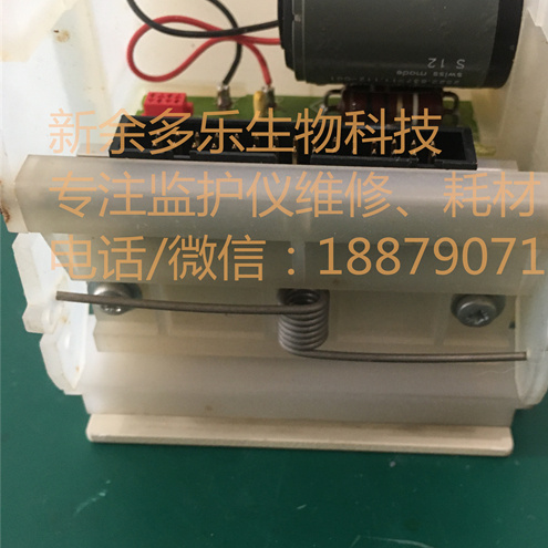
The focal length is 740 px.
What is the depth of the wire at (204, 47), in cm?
11.0
